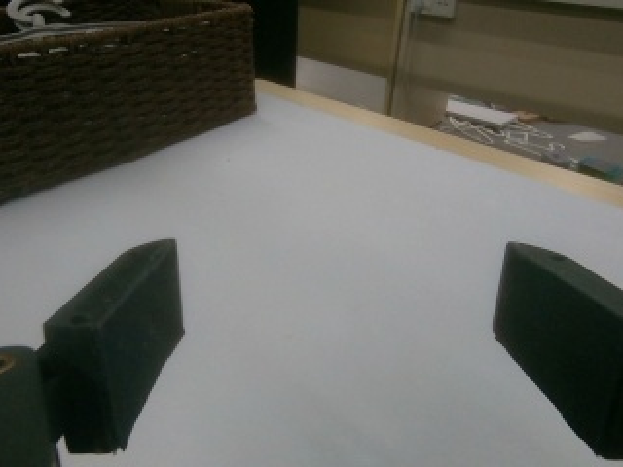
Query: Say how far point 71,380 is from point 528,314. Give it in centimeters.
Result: Approximately 8.8 cm.
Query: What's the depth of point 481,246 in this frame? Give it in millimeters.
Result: 327 mm from the camera.
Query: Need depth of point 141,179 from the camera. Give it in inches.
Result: Point 141,179 sits about 15.6 in away.
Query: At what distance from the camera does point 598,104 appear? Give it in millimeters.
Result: Depth: 1422 mm.
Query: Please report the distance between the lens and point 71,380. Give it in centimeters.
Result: The camera is 6.6 cm from point 71,380.
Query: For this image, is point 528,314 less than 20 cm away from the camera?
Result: Yes
